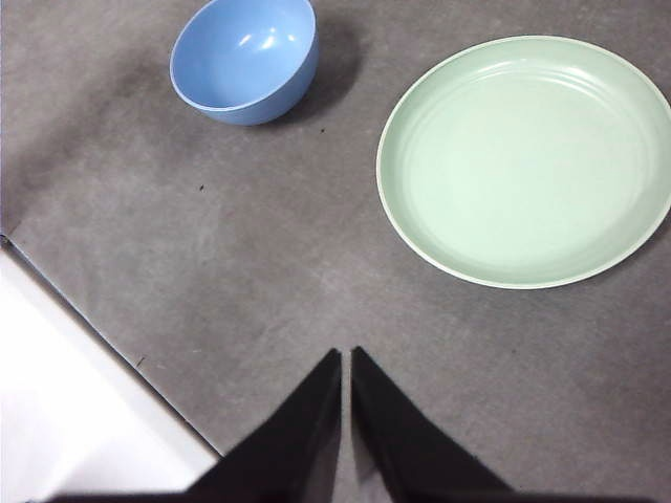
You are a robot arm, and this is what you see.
What distance is the spot at pixel <110, 265> from the camera at?
a) 43cm b) 22cm
-> a) 43cm
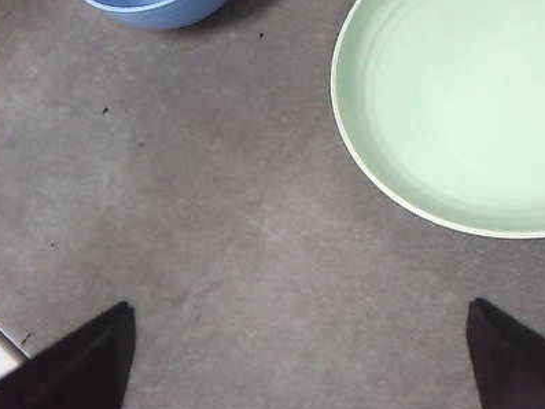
What distance is the spot at pixel <375, 319> from the camera at?
a) 8cm b) 21cm c) 33cm d) 13cm
-> c) 33cm
